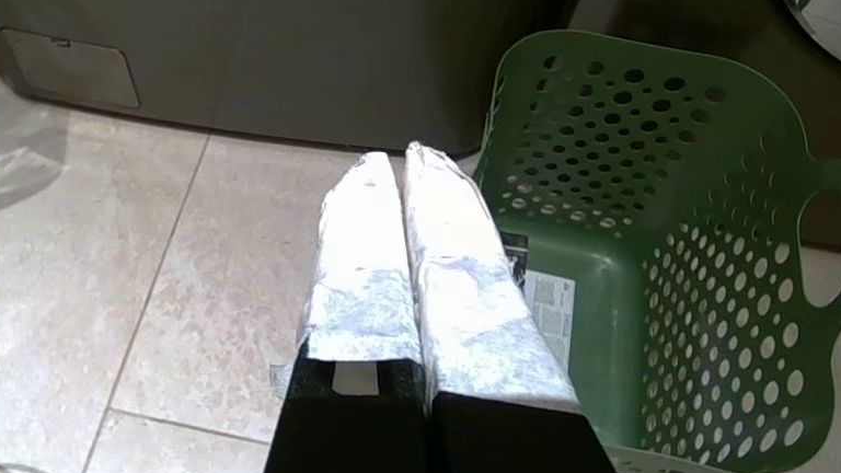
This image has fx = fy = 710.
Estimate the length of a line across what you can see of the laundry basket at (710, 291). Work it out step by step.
True size ≈ 39.3 cm
Edge pixels: (612, 37), (781, 472)
Size in the image = √((781 - 612)² + (472 - 37)²) = 467 px
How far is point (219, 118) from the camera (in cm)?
94.6
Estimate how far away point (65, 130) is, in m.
0.982
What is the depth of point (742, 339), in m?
0.636
